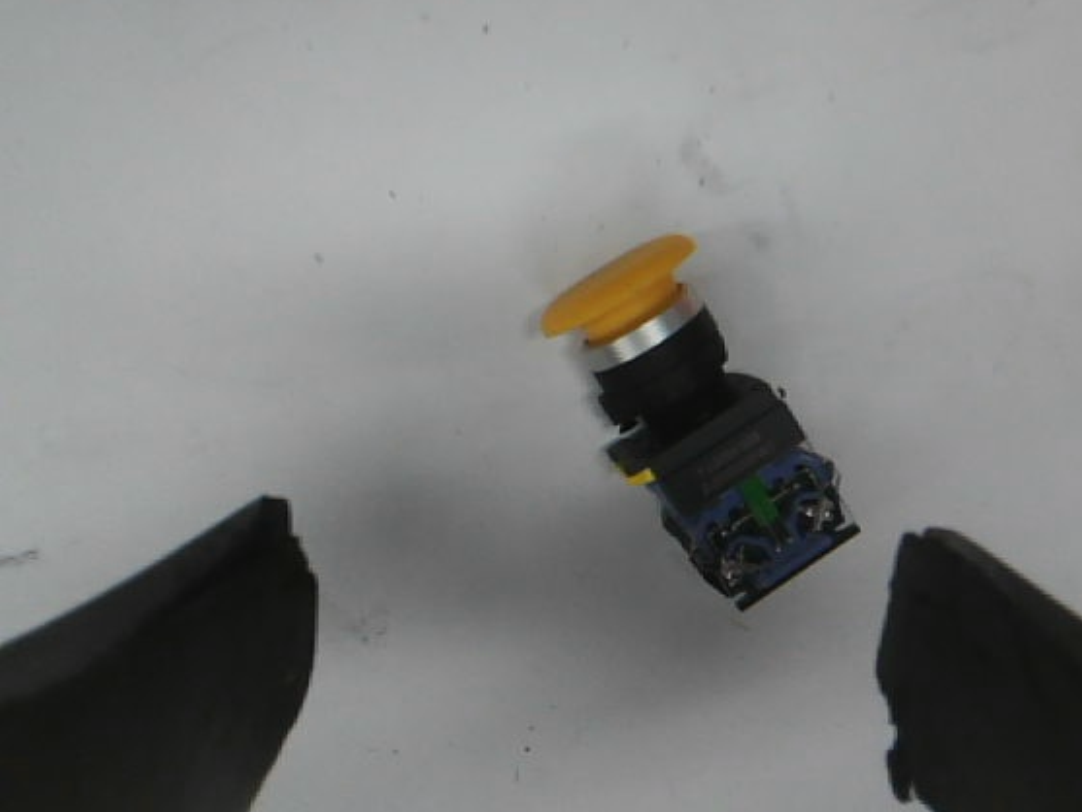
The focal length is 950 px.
lens-to-yellow cap at pixel (634,286) distance - 7.8 inches
the yellow cap at pixel (634,286) maximum length - 1.3 inches
